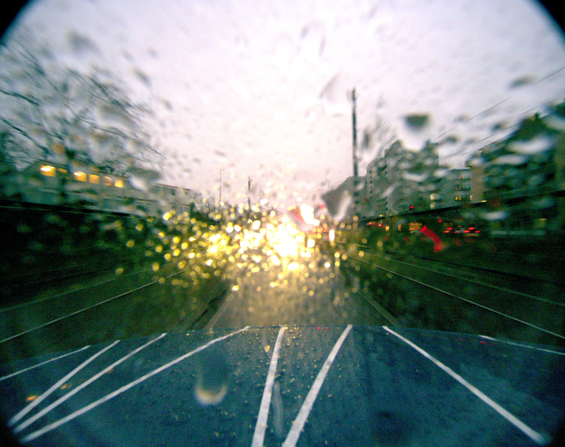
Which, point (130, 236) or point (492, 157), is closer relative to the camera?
point (130, 236)

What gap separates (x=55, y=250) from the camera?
9.53 m

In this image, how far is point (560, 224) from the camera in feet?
86.7

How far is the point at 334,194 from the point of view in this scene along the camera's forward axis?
17966 millimetres

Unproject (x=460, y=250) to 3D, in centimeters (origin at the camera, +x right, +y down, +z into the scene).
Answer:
(942, 130, 1058)

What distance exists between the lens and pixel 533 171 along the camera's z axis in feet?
95.5

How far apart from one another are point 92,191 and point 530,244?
4065 cm

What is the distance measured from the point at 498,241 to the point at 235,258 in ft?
66.5

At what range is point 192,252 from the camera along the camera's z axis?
19.3 feet

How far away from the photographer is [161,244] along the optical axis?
710 inches

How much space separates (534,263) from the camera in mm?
6560

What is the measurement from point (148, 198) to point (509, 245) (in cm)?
3820

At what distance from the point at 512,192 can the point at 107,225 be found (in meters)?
51.8

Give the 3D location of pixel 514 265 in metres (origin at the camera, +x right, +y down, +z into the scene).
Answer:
(7.29, 1.24, 6.26)

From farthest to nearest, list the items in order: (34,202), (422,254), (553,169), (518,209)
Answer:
(518,209), (553,169), (34,202), (422,254)

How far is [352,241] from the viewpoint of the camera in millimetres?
7651

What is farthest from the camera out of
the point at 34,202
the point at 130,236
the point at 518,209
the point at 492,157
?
the point at 492,157

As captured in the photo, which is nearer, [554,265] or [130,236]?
[554,265]

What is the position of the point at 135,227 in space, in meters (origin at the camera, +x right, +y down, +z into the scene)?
(-10.89, 0.12, 14.63)

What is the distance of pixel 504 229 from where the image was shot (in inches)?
1373

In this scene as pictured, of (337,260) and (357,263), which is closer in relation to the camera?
(357,263)

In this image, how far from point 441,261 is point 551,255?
19.0 feet

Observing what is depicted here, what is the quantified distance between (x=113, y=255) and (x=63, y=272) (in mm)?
4845
